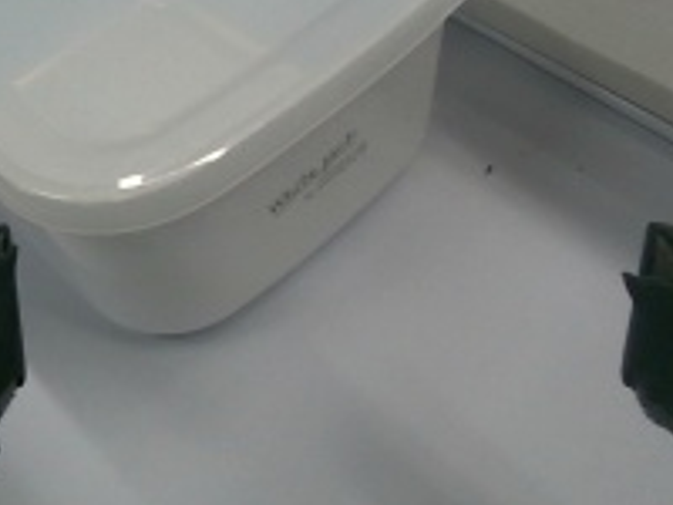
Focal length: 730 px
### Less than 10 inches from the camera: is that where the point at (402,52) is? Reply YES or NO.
YES.

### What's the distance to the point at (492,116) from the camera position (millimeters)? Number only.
210

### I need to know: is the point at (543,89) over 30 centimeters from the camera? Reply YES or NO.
NO.

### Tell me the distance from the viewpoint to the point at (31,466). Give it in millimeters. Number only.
161

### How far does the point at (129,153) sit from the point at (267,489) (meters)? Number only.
0.078

